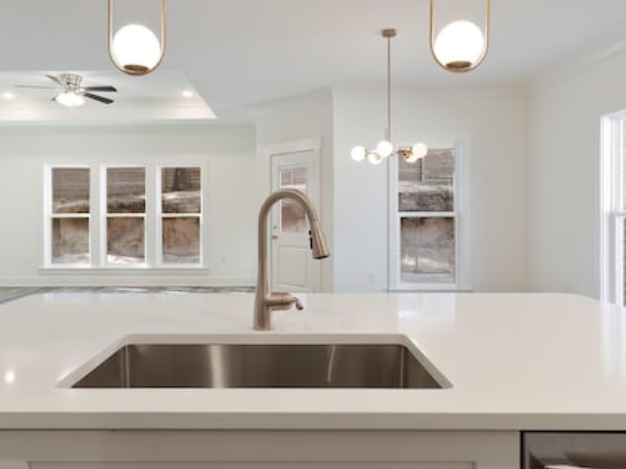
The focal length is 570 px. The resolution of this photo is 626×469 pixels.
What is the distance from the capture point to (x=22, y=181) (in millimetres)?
9156

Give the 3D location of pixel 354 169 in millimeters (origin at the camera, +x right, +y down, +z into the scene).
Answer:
(471, -748, 6632)

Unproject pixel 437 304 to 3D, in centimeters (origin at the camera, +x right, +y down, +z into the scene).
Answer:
(39, 22, 180)

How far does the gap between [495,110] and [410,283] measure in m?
2.21

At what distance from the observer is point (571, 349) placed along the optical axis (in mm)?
1167

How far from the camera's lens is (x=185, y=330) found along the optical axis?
1361mm

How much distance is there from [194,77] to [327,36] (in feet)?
6.22

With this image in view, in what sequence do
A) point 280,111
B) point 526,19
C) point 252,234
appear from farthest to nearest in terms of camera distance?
point 252,234 → point 280,111 → point 526,19

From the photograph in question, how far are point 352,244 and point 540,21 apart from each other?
3028 mm

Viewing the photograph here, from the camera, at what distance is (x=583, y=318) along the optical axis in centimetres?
155

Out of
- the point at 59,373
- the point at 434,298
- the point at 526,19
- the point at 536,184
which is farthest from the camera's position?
the point at 536,184

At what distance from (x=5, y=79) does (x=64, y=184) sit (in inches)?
106

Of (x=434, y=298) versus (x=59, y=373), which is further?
(x=434, y=298)

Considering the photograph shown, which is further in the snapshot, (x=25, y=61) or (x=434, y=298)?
(x=25, y=61)

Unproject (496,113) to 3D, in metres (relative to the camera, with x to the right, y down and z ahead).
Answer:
(2.10, -1.39, 6.70)

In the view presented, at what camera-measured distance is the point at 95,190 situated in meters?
9.24

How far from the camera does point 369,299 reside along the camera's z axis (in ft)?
6.17

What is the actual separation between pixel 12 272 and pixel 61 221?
1.15 metres

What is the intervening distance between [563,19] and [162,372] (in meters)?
4.36

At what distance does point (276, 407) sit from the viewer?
31.9 inches

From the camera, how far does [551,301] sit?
1894mm

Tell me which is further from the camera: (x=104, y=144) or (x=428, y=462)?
(x=104, y=144)

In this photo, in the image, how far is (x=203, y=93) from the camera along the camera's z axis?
688 centimetres
